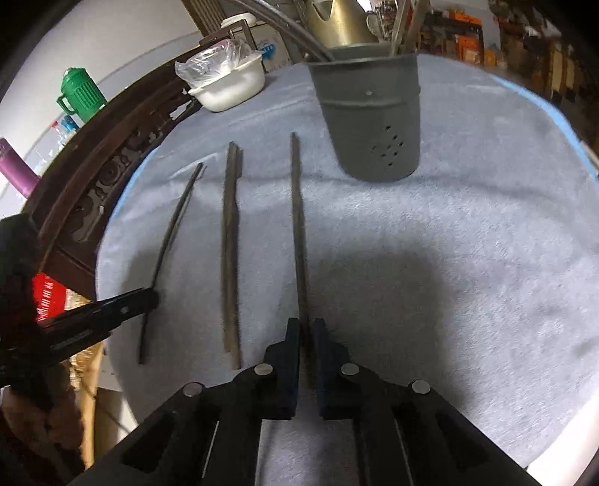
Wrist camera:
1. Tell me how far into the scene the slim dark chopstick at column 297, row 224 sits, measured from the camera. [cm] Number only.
16.8
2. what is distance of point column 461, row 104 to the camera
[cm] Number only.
19.4
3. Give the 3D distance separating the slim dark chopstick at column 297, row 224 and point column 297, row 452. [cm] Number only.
15.2
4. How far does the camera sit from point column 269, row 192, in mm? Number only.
196
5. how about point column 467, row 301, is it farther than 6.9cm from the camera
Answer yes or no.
Yes.
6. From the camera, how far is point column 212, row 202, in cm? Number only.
22.0
